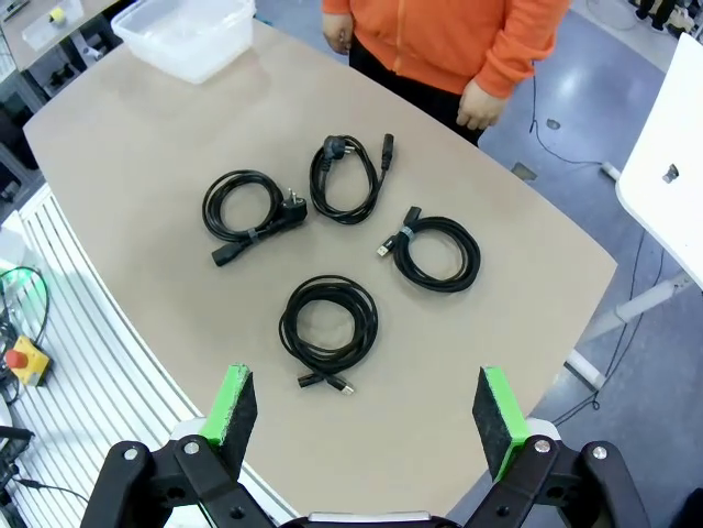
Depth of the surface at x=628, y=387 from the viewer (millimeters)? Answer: 1327
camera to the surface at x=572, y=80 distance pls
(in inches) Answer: 78.3
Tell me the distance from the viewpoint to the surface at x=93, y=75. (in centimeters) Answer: 75.3
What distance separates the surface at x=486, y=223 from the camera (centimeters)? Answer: 58.6
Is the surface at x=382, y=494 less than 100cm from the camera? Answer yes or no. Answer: Yes
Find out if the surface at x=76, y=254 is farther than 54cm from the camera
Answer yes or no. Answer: Yes
